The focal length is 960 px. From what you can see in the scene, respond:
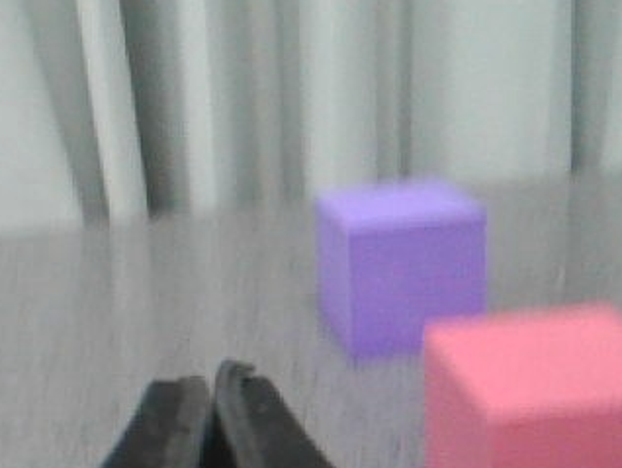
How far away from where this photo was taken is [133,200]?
66.8 cm

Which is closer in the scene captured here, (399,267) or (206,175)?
(399,267)

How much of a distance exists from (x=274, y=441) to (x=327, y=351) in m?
0.34

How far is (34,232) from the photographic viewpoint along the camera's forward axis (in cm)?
64.8

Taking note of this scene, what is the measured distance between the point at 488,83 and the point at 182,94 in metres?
0.22

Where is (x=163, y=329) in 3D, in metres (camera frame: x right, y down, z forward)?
(-0.072, 0.047, 0.465)

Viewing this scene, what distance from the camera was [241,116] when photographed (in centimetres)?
68.9

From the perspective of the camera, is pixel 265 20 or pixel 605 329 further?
pixel 265 20

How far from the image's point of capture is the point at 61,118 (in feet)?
2.12

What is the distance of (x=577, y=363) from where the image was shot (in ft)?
0.91

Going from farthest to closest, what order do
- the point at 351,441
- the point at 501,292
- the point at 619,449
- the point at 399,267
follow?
the point at 501,292
the point at 399,267
the point at 351,441
the point at 619,449

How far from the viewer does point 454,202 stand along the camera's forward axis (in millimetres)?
435

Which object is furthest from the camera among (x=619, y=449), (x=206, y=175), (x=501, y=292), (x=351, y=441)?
(x=206, y=175)

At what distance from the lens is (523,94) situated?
2.304 feet

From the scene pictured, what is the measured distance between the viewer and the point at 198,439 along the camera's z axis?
0.10m

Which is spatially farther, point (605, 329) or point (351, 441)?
point (351, 441)

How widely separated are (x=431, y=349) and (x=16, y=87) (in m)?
0.42

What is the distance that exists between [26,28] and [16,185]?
0.349 ft

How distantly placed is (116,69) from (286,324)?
260mm

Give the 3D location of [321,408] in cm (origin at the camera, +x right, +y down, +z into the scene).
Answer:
(0.4, 6.9, 38.3)

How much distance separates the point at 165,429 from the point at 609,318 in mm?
227

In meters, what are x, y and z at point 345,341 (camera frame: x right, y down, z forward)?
(0.015, 0.048, 0.429)

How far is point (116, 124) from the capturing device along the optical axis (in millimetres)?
647
